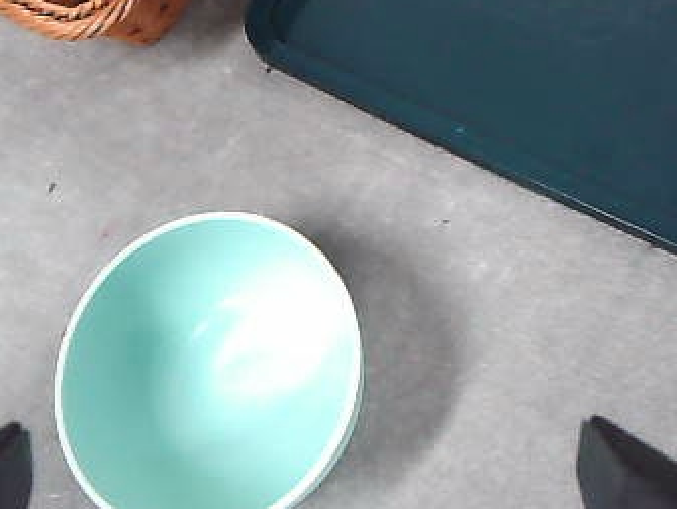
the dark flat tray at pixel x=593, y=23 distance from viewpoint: 15 inches.
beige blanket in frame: No.
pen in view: No.
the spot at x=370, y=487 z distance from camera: 14 inches.
